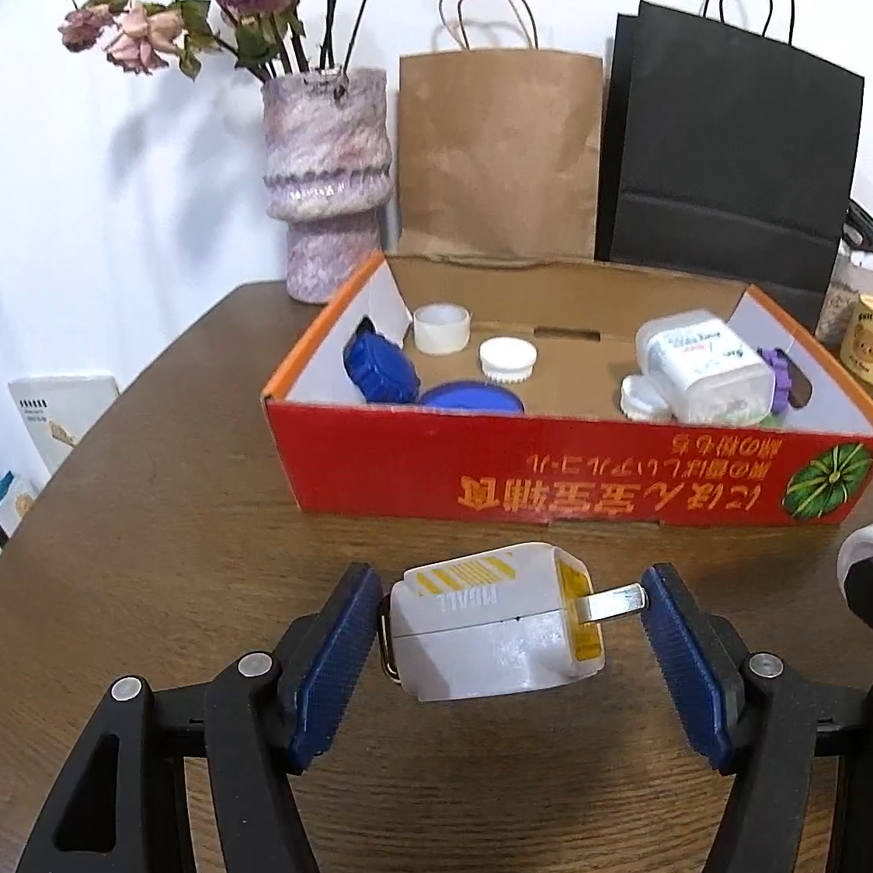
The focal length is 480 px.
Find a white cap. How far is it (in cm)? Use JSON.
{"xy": [506, 359], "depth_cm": 33.5}
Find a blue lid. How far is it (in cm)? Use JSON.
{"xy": [488, 398], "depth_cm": 29.3}
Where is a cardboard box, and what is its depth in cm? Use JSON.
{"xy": [571, 457], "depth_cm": 20.4}
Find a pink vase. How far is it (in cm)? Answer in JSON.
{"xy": [325, 124], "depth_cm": 32.5}
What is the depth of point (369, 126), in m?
0.35
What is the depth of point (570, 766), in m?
0.14
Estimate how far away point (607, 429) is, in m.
0.19
